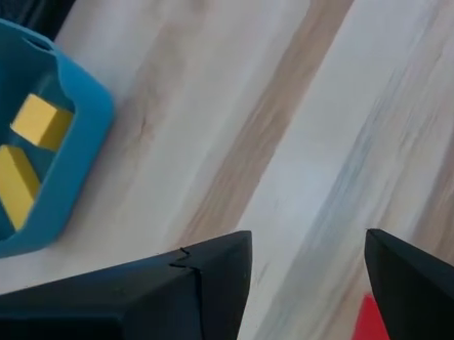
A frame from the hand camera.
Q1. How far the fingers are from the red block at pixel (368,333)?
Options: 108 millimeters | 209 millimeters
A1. 108 millimeters

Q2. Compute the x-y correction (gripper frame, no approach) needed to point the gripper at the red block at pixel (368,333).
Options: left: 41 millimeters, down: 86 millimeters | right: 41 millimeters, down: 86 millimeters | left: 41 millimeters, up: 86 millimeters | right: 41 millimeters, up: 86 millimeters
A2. right: 41 millimeters, down: 86 millimeters

